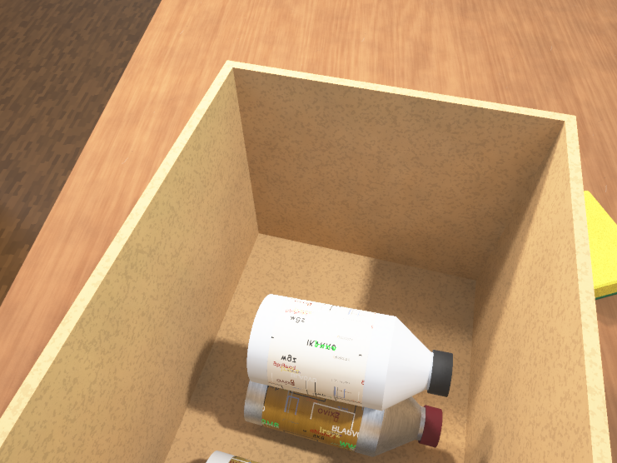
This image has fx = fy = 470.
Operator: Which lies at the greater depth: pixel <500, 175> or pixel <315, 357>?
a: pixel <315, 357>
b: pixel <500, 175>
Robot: b
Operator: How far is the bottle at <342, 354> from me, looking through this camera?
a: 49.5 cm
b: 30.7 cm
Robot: b
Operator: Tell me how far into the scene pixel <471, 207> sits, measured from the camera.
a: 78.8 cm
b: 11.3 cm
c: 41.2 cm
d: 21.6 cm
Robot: c
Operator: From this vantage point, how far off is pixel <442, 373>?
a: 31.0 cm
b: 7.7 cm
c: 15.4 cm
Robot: a
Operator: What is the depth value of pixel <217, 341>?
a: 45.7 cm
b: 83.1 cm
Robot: a
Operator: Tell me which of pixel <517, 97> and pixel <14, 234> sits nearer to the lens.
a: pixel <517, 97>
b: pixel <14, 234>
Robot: a
